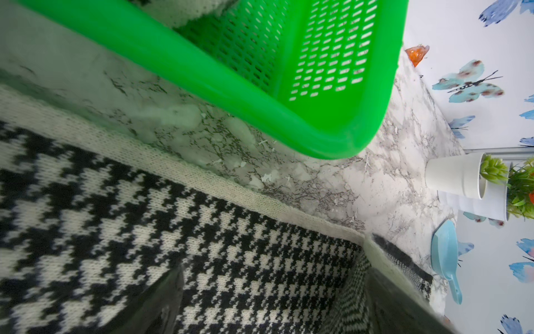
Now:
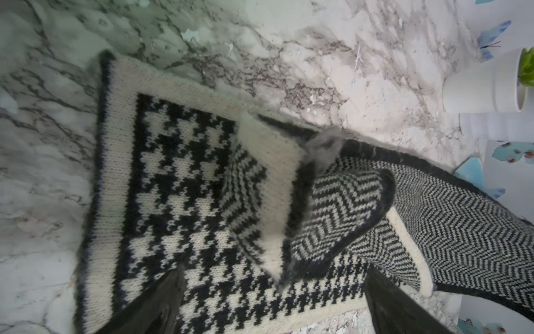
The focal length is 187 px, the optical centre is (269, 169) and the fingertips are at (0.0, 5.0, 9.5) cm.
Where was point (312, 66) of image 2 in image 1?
[336, 178]
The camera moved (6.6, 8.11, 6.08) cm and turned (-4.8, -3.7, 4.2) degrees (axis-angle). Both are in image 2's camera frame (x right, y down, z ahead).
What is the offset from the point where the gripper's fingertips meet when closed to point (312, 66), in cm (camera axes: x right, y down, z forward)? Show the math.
In image 1: (336, 178)
Lens distortion: small, but non-square pixels can throw off triangulation
Depth by eye ~ 19.1 cm
Right of the camera ~ 4.4 cm
Down from the camera ~ -9.8 cm
From the fingertips = (right, down, depth) - fingertips = (4.4, -9.8, 19.1) - (0.0, 5.0, 9.5) = (4.4, -14.8, 9.6) cm
Between the fingers? no
